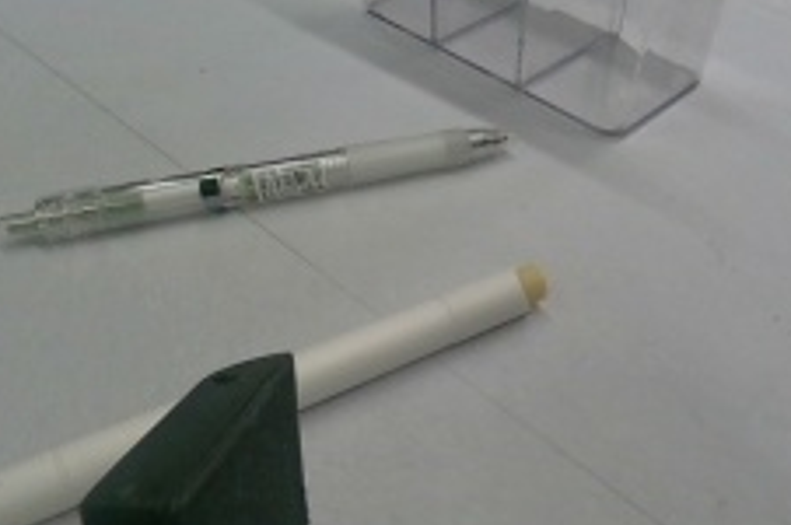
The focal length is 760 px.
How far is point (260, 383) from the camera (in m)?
0.086
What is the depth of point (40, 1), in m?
0.297
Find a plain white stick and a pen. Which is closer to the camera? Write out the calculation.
Plain white stick: pixel (26, 491), depth ≈ 15.3 cm
Pen: pixel (78, 211), depth ≈ 21.1 cm
Compare the depths: 15.3 < 21.1
Closer to the camera: plain white stick
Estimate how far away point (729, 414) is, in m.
0.186
